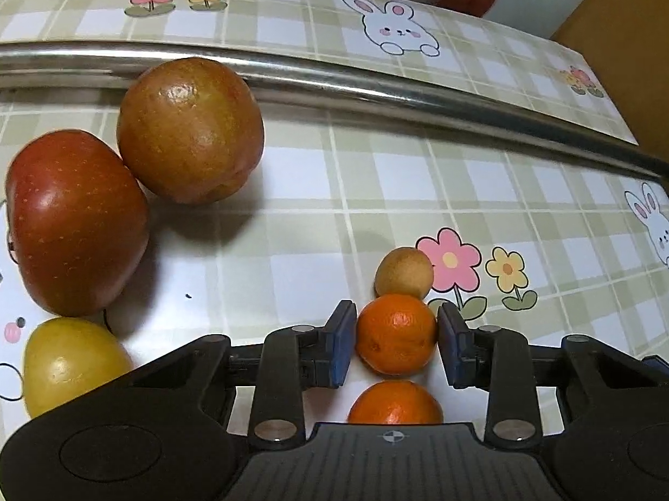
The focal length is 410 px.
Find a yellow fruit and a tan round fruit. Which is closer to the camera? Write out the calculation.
Yellow fruit: pixel (69, 364), depth ~ 8.6 cm
Tan round fruit: pixel (405, 272), depth ~ 17.7 cm
Compare the depths: 8.6 < 17.7
Closer to the camera: yellow fruit
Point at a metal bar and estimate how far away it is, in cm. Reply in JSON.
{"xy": [456, 109], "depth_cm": 25.4}
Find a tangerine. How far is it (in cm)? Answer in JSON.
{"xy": [397, 334], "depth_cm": 14.7}
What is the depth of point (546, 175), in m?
0.299
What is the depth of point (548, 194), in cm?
28.9
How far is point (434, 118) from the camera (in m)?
0.252
